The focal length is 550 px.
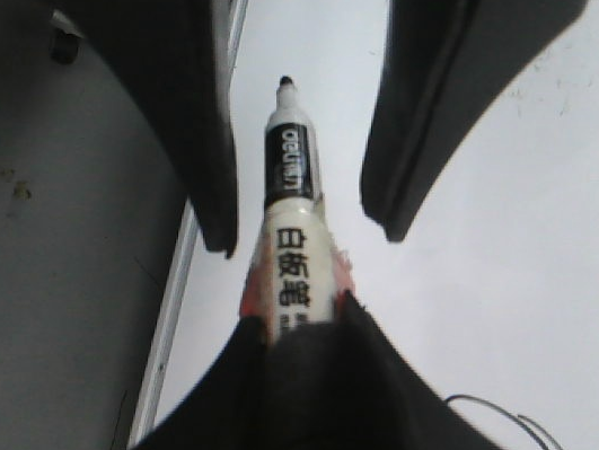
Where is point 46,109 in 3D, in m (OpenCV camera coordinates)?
(-0.481, -0.219, 1.058)

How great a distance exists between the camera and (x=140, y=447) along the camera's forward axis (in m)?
0.068

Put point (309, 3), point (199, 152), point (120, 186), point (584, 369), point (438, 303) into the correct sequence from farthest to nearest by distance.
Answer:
1. point (120, 186)
2. point (309, 3)
3. point (438, 303)
4. point (584, 369)
5. point (199, 152)

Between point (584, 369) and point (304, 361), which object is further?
point (584, 369)

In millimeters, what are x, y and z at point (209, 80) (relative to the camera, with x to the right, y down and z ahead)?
(-15, -24, 91)

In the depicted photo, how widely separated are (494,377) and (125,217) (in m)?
0.908

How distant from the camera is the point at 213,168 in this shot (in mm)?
106

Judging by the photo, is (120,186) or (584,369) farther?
(120,186)

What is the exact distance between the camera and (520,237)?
0.328 m

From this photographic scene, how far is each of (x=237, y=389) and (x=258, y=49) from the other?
434mm

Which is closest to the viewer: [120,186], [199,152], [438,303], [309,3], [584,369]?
[199,152]

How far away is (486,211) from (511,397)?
0.358 feet

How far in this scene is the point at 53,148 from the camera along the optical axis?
1051mm

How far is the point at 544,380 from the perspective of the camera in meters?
0.298

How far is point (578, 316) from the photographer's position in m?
0.301

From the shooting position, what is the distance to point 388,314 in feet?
1.140

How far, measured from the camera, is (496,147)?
0.353 m

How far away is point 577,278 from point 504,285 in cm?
3.8

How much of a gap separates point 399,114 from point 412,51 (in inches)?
0.54

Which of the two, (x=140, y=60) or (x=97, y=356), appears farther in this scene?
(x=97, y=356)

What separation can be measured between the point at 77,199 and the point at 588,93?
0.934 m

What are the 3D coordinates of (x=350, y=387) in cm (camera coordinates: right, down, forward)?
(0.8, 2.5, 8.5)

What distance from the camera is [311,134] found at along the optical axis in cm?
14.9
